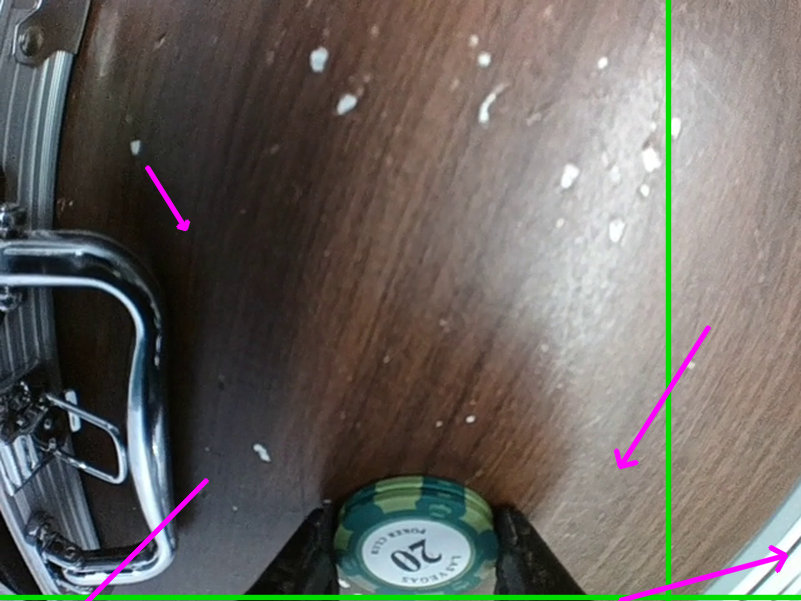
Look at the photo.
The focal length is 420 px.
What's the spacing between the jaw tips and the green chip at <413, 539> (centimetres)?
It measures 1.1 centimetres.
